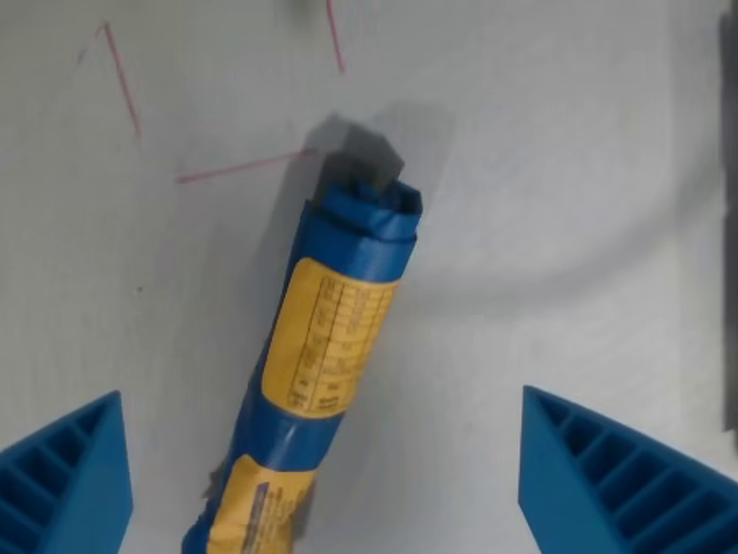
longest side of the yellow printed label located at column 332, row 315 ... 5 cm.
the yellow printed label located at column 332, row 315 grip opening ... 3 cm.
